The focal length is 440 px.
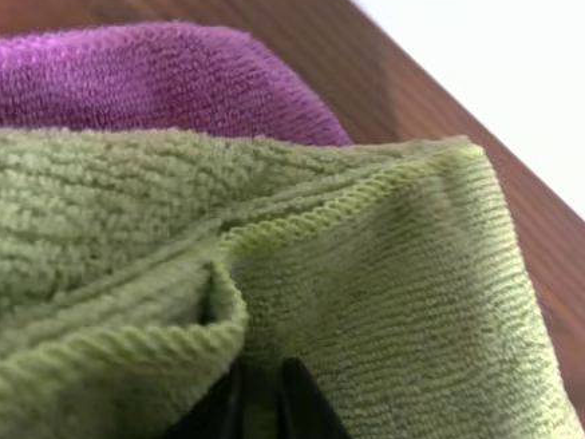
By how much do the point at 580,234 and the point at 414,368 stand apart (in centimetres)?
22.9

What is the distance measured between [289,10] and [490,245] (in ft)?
0.409

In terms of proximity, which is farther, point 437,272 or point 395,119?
point 395,119

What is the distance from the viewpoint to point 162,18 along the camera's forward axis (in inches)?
6.04

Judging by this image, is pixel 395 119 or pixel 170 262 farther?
pixel 395 119

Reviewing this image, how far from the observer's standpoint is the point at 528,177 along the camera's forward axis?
0.259 m

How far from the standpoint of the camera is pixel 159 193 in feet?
0.293

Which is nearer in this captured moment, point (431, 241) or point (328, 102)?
point (431, 241)

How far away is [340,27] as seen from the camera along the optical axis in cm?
19.5

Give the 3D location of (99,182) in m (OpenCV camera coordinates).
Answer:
(-0.037, -0.007, 0.081)

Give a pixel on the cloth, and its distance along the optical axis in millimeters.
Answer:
(26,225), 72 millimeters

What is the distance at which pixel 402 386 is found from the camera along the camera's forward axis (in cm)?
11.0

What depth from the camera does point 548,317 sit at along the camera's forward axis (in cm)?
26.3

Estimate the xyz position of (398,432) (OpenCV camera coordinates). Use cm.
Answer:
(2.5, 5.2, 10.6)

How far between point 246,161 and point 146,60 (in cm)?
4.5

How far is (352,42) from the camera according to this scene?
0.651ft

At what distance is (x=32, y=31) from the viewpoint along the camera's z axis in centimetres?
13.0

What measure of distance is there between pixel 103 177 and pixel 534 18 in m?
0.221
